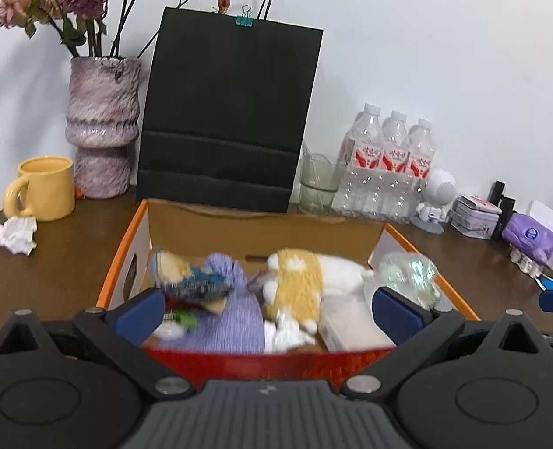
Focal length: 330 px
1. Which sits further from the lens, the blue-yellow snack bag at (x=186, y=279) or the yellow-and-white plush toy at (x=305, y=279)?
the yellow-and-white plush toy
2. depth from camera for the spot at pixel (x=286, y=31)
43.5 cm
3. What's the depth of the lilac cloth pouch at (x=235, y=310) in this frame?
28.6 cm
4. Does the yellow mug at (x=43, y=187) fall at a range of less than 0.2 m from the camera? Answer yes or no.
no
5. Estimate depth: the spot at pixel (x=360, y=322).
29.8 cm
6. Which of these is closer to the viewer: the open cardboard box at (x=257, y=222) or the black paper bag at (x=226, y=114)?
the open cardboard box
